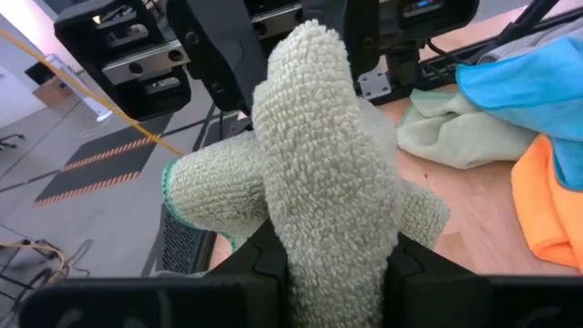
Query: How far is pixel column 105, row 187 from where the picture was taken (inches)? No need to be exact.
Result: 103 in.
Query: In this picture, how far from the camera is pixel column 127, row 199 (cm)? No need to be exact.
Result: Depth: 233 cm.
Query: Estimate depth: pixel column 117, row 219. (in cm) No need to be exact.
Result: The camera is 221 cm from pixel column 117, row 219.
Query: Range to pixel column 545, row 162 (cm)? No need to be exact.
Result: 33 cm.
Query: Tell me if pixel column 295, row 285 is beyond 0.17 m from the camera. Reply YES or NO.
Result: NO
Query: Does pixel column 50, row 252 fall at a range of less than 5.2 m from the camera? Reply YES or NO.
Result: YES
